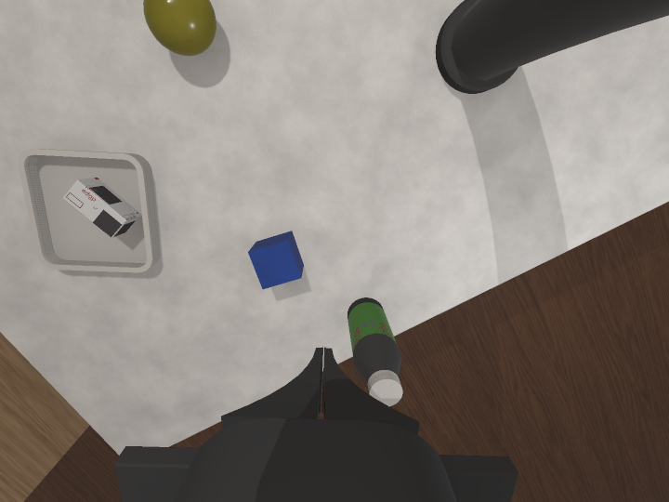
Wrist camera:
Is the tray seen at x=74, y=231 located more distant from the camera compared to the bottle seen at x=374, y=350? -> Yes.
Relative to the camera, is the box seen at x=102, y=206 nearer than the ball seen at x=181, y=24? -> No.
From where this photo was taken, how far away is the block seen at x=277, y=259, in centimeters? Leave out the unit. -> 36.5
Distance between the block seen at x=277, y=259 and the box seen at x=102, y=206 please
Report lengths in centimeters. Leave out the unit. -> 19.5
